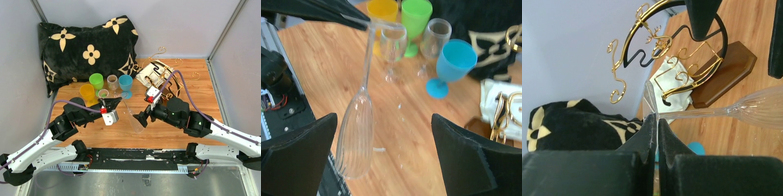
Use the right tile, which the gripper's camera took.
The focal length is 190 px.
Query: Estimate the distance from the camera to the surface at x=602, y=43. Answer in centimeters.
Result: roughly 76.6 cm
Query: Is it the surface at x=620, y=91 or the surface at x=526, y=95 that's closer to the camera?
Result: the surface at x=526, y=95
Query: Give the depth of the surface at x=730, y=111 relative to the camera. Answer in centimeters.
Result: roughly 16.4 cm
Query: Tell which is farther away: the surface at x=738, y=25 or the surface at x=646, y=74.
Result: the surface at x=646, y=74
Query: Depth of the surface at x=735, y=101 from the viewer in centimeters?
Result: roughly 48.5 cm
Query: For the log: distance between the surface at x=620, y=91 and the surface at x=646, y=74 in centimeters?
Result: roughly 15.8 cm
